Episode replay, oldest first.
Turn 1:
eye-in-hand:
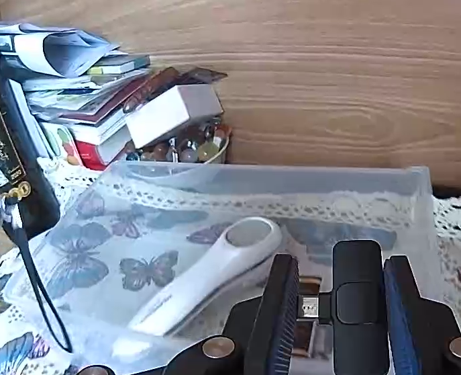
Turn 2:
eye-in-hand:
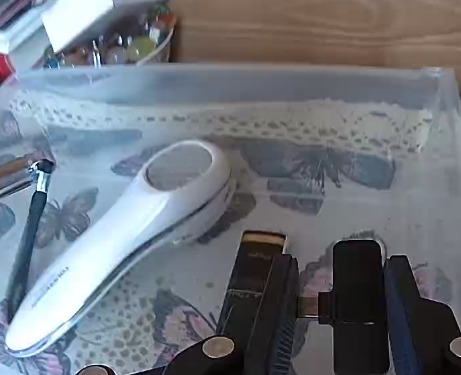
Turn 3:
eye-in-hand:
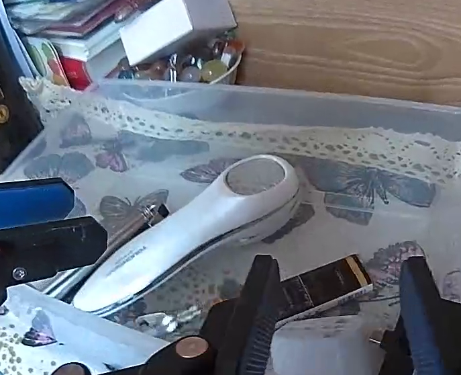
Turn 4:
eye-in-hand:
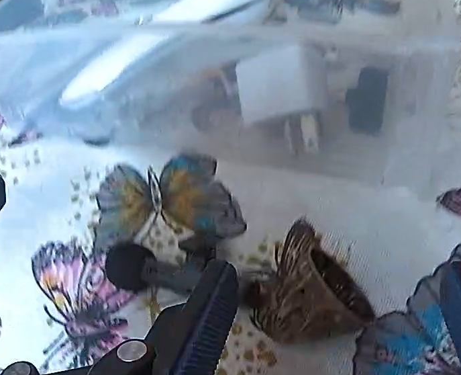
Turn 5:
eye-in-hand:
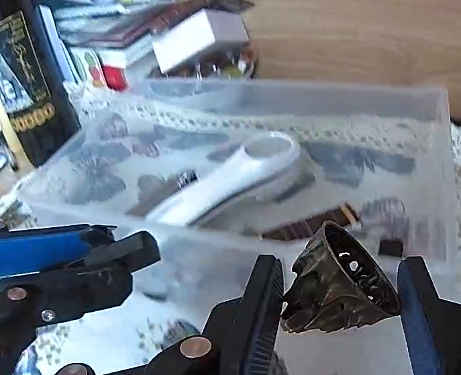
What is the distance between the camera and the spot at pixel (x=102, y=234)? Around 0.179 metres.
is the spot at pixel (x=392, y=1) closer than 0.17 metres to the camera No.
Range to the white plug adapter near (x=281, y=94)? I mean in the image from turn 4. Around 0.147 metres.
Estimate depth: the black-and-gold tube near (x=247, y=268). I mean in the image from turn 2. Around 0.186 metres.
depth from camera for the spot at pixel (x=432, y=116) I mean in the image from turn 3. Around 0.201 metres.
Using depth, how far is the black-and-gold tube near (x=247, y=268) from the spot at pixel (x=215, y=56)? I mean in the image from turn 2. Around 0.208 metres.
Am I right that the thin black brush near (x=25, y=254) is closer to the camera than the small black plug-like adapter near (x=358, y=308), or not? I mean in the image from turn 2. No.
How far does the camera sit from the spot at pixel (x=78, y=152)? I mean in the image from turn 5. Around 0.399 metres.
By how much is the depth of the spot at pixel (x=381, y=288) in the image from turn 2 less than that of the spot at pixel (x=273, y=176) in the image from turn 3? 0.119 metres.
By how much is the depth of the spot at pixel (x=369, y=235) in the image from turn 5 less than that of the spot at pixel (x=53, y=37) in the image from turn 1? 0.103 metres.
